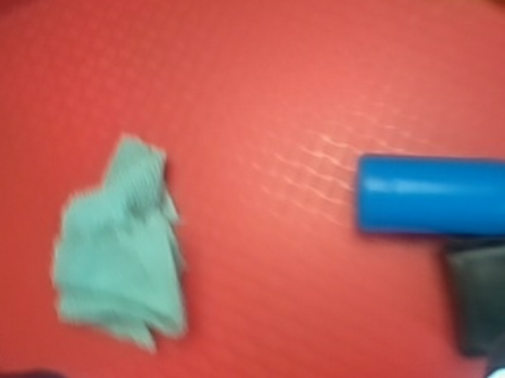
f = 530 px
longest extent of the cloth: 8.6 centimetres
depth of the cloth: 23.3 centimetres
